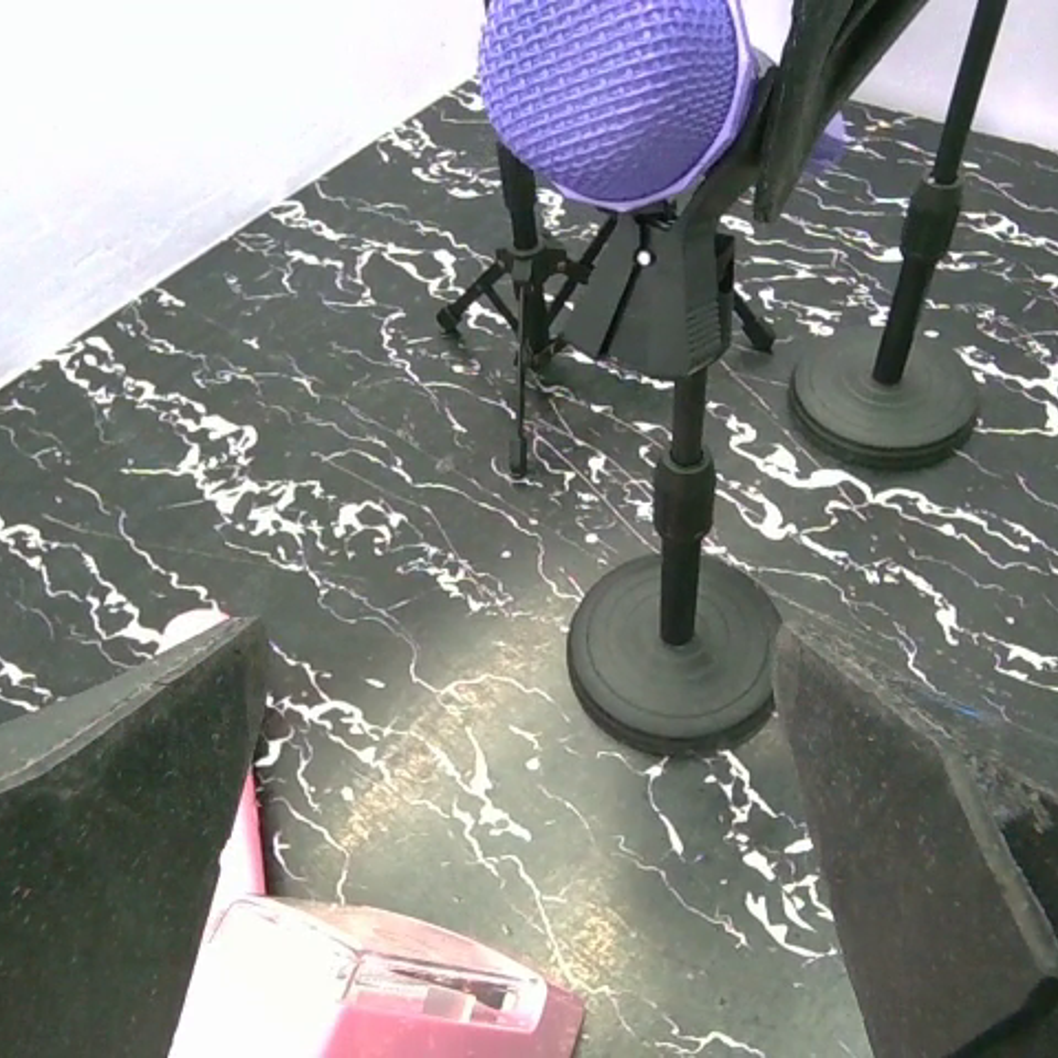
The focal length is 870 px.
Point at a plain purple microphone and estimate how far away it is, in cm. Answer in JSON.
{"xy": [618, 98], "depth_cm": 15.8}
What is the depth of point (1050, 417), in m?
0.503
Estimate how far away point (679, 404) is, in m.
0.295
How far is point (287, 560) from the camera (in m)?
0.507
